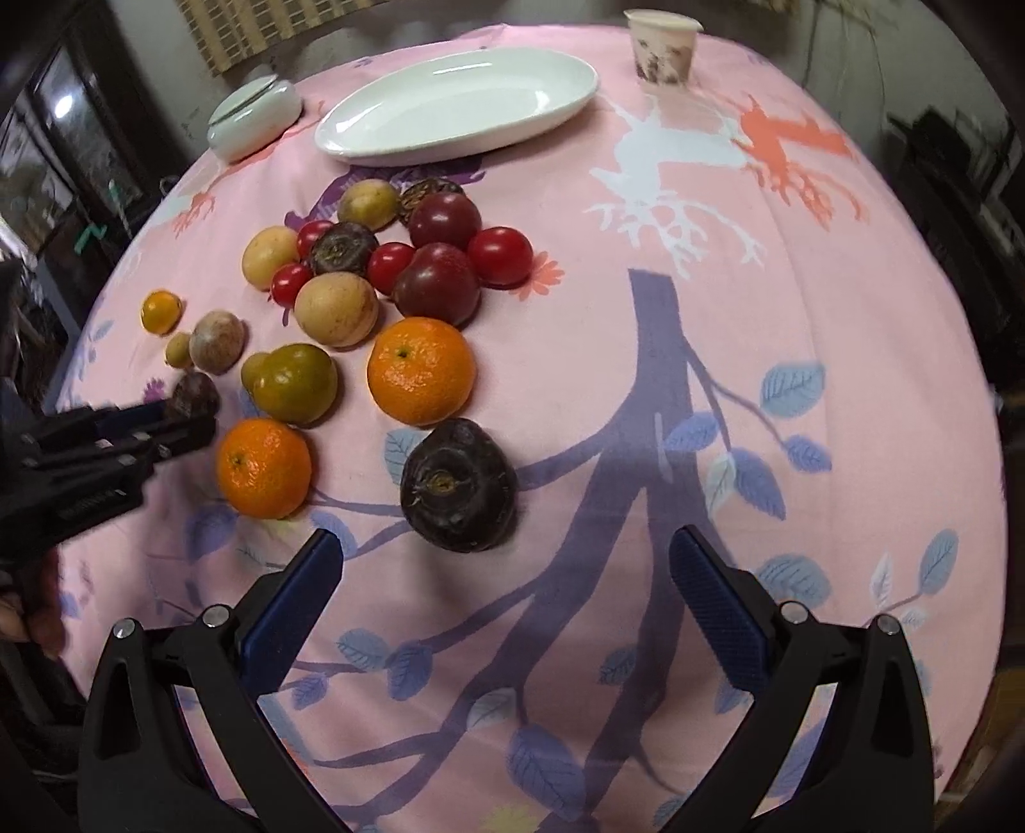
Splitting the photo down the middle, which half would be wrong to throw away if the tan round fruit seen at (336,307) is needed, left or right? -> left
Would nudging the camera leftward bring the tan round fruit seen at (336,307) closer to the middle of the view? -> yes
